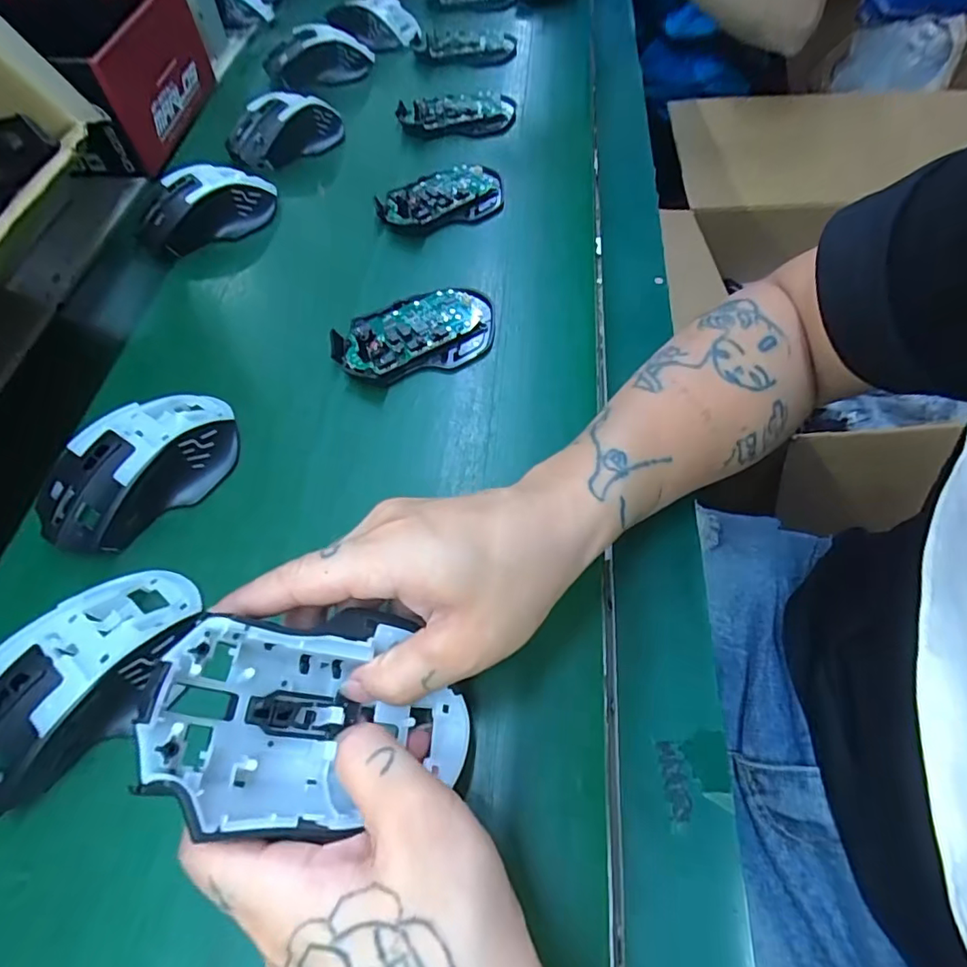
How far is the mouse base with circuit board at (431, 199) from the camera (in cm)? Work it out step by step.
Endpoints: (377, 217), (502, 185)
True size ≈ 10.9 cm
Apparent size = √((502 − 377)² + (217 − 185)²) = 129 px
Focal length ≈ 540 px
Depth = focal length × true size / apparent size = 540 × 10.9 / 129 = 45.6 cm
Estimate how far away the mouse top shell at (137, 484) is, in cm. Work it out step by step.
Endpoints: (40, 528), (232, 409)
True size ≈ 12.8 cm
Apparent size = √((232 − 40)² + (528 − 409)²) = 226 px
Depth = focal length × true size / apparent size = 540 × 12.8 / 226 = 30.6 cm
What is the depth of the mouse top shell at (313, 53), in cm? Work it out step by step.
Endpoints: (264, 68), (374, 53)
True size ≈ 11.4 cm
Apparent size = √((374 − 264)² + (68 − 53)²) = 111 px
Depth = focal length × true size / apparent size = 540 × 11.4 / 111 = 55.5 cm
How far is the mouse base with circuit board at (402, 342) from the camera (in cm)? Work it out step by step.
Endpoints: (332, 359), (493, 316)
True size ≈ 11.5 cm
Apparent size = √((493 − 332)² + (359 − 316)²) = 167 px
Depth = focal length × true size / apparent size = 540 × 11.5 / 167 = 37.2 cm
